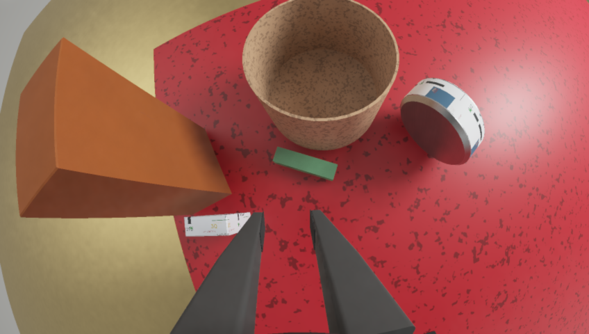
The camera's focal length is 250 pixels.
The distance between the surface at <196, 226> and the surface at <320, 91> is 0.19 m.
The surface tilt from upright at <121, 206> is 0 degrees.
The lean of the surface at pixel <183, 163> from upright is 0 degrees.
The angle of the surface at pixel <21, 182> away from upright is 90 degrees.
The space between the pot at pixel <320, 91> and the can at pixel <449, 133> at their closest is 0.02 m.
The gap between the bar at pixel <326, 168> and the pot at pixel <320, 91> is 0.01 m.
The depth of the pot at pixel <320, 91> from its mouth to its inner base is 0.09 m.
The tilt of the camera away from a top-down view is 11 degrees.
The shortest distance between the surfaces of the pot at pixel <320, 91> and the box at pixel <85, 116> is 0.08 m.
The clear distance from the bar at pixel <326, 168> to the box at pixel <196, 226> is 0.06 m.
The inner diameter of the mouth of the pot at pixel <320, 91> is 0.12 m.
